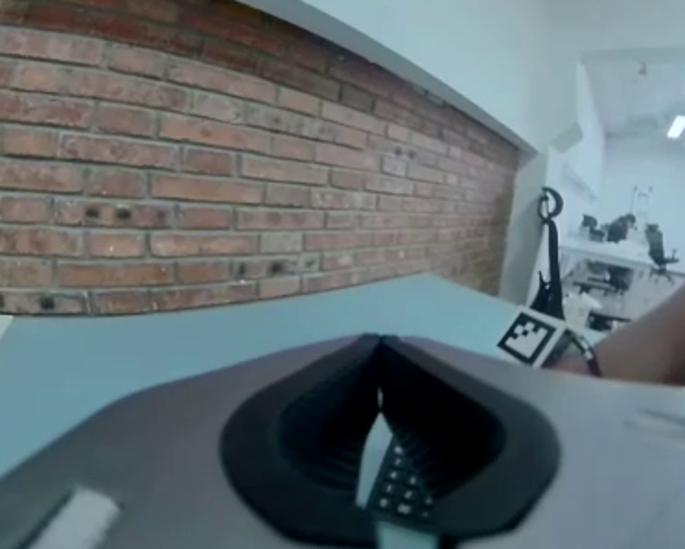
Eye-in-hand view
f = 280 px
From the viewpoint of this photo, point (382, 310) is 73.9 cm away.
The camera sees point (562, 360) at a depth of 24.1 cm.
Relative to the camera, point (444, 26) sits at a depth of 57.5 cm.
